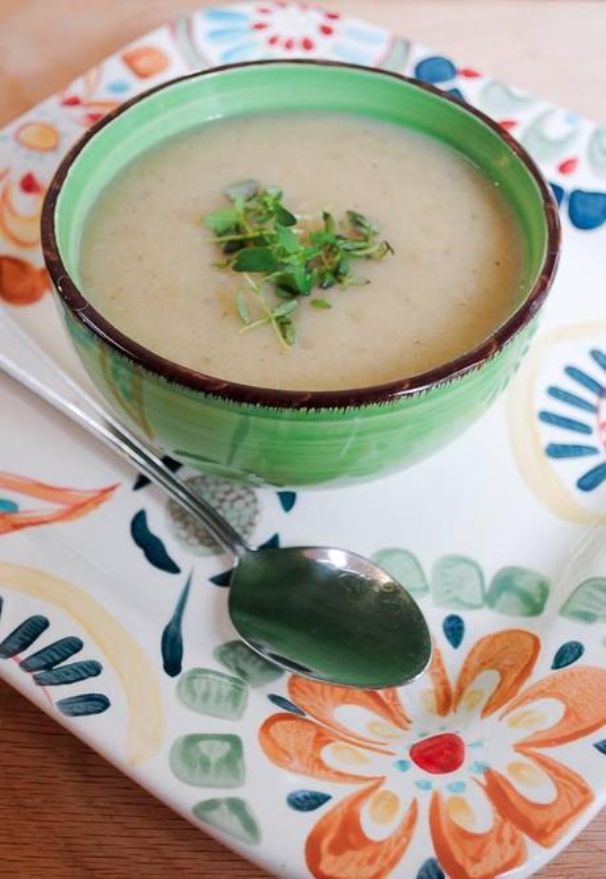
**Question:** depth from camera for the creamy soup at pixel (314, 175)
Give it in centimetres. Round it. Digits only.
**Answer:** 52

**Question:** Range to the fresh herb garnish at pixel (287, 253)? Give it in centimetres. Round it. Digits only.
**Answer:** 47

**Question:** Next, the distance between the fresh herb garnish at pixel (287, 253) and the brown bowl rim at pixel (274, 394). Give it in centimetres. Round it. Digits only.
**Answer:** 7

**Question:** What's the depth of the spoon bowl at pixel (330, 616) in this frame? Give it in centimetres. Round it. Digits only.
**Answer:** 44

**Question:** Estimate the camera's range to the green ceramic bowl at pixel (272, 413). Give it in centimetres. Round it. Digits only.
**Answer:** 41

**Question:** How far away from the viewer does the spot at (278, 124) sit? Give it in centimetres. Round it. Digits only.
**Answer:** 54

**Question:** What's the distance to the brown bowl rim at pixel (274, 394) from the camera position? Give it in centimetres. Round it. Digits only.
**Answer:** 41

